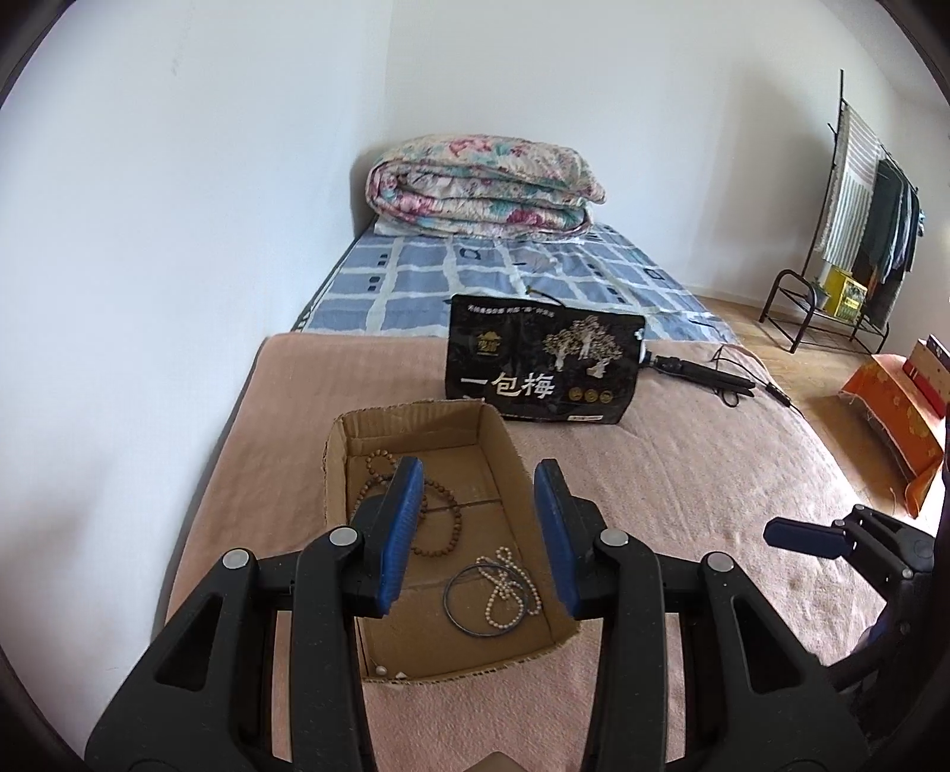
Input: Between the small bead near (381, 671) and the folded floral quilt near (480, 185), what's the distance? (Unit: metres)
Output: Approx. 1.13 metres.
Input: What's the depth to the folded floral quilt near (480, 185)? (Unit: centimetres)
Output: Approx. 100 centimetres.
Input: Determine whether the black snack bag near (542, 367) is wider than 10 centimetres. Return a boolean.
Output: True
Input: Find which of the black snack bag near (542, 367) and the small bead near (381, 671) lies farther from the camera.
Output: The black snack bag.
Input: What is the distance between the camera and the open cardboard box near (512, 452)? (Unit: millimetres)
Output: Approx. 341 millimetres.
